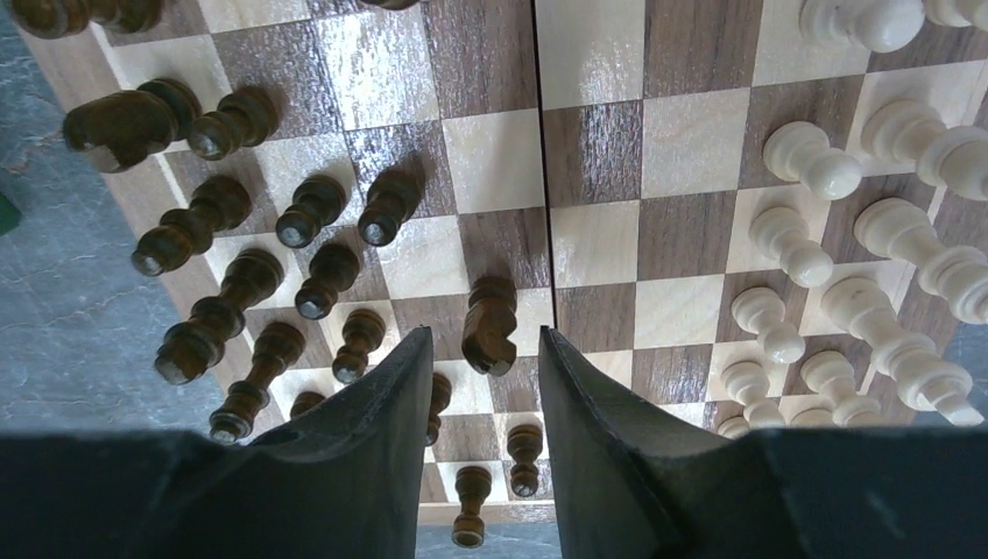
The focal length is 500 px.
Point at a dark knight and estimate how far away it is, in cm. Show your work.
Position in the image: (489, 318)
Edges: (464, 324), (516, 324)
Span in pixels = 516 - 464 = 52 px
Real span ≈ 1.7 cm
Distance from the camera = focal length · real span / span in pixels = 500 · 1.7 / 52 = 16.3 cm
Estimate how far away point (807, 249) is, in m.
0.140
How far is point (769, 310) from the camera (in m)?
0.166
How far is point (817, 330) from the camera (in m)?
0.182
